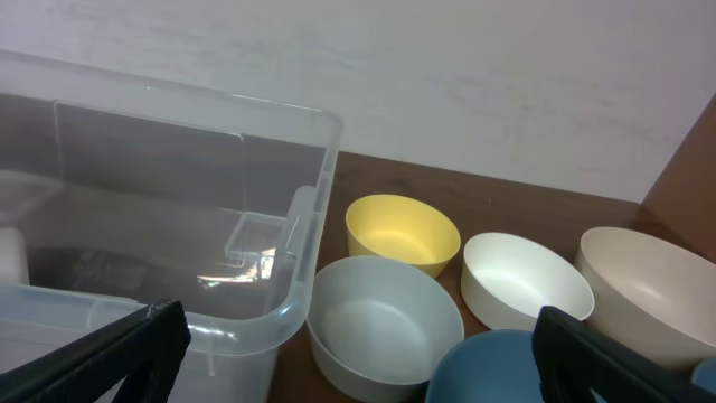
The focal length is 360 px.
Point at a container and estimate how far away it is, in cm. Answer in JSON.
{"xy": [518, 278], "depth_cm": 38.5}
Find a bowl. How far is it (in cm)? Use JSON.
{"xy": [386, 329], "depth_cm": 30.3}
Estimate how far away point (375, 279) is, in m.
0.317
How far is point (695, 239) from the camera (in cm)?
53.3
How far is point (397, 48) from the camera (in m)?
0.518
